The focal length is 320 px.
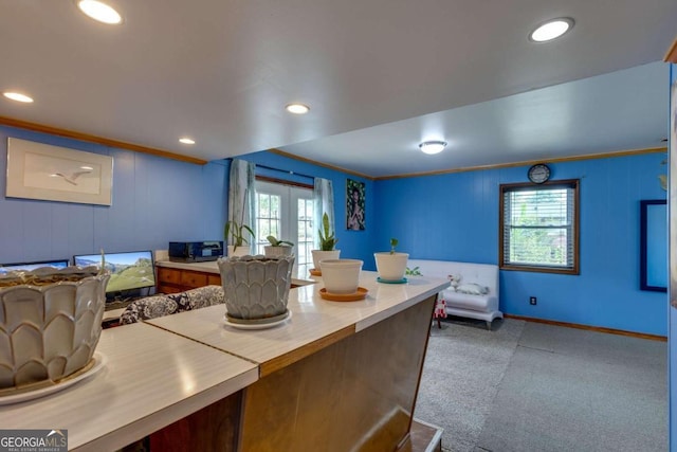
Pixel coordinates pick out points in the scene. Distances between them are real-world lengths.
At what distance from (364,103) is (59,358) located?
190 centimetres

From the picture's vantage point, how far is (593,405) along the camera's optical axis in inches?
94.5

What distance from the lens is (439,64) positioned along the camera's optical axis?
5.02 feet

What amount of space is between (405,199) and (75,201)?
4.64 metres

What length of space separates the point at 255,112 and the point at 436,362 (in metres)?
2.85

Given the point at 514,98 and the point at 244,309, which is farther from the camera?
the point at 514,98

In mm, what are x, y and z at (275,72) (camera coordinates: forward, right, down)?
(1621, -323, -787)

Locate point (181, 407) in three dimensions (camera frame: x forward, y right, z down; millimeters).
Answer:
(458, -228, 262)

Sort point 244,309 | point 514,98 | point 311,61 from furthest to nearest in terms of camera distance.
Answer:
point 514,98
point 311,61
point 244,309

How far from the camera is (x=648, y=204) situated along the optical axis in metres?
3.84

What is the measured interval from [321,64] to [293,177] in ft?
9.49

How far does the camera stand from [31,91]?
5.98 feet

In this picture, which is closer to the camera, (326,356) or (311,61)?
(326,356)

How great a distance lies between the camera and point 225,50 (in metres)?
1.42

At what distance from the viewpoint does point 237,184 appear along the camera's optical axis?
3592mm

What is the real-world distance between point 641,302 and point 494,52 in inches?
170

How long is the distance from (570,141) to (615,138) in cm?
41

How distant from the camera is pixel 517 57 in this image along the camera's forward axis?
1463 millimetres

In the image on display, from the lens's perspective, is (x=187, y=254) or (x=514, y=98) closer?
(x=514, y=98)

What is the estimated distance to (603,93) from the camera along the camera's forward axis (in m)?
2.35

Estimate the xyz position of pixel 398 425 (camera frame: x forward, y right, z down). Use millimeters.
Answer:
(1489, 282, 938)

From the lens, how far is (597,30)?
4.13 feet

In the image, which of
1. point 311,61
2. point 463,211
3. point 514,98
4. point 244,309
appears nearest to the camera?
point 244,309
